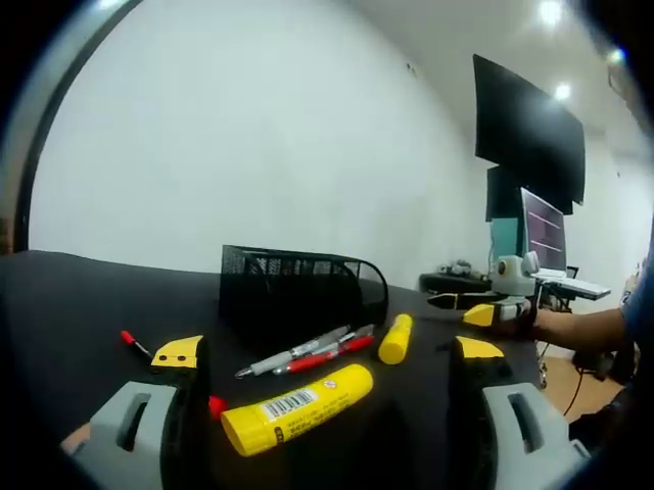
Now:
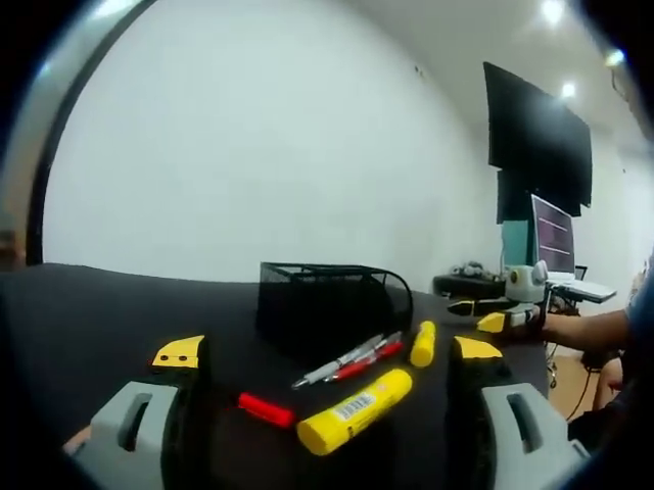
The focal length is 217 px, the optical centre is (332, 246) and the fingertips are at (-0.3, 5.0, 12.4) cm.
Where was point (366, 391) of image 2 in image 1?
[308, 387]
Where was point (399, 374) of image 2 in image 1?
[356, 370]
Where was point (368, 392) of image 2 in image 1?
[310, 388]
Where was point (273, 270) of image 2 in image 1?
[233, 252]
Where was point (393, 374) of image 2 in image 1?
[350, 369]
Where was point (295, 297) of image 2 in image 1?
[257, 283]
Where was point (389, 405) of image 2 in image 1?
[342, 405]
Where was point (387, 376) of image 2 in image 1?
[341, 371]
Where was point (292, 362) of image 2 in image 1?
[250, 353]
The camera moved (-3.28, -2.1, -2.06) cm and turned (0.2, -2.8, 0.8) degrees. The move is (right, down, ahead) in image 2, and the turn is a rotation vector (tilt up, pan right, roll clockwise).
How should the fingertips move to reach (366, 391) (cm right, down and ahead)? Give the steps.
Same point in image 1: (308, 387)
Lens distortion: too large to triangulate
Depth ≈ 13.7 cm
Right of the camera ≈ 2.6 cm
Down from the camera ≈ 11.1 cm
From the fingertips = (right, down, depth) - fingertips = (2.6, 11.1, 13.7) - (-0.3, 5.0, 12.4) = (2.9, 6.1, 1.3) cm
Between the fingers? no
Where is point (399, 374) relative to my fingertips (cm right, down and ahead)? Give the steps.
Same point in image 1: (356, 370)
Lens distortion: too large to triangulate
Depth ≈ 16.2 cm
Right of the camera ≈ 5.9 cm
Down from the camera ≈ 11.4 cm
From the fingertips = (right, down, depth) - fingertips = (5.9, 11.4, 16.2) - (-0.3, 5.0, 12.4) = (6.2, 6.4, 3.8) cm
Between the fingers? no
